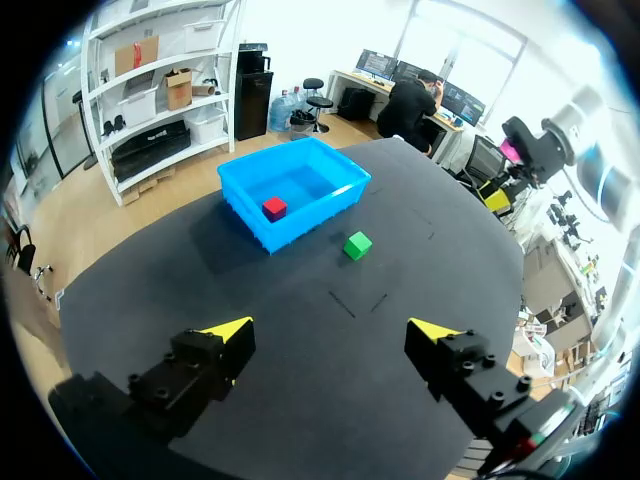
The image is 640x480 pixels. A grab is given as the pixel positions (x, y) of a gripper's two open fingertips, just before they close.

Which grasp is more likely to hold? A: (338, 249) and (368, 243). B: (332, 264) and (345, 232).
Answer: A

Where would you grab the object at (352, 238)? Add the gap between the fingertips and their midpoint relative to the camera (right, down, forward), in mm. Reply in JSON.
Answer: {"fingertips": [[340, 238], [367, 264]], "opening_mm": 62, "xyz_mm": [39, 11, 342]}

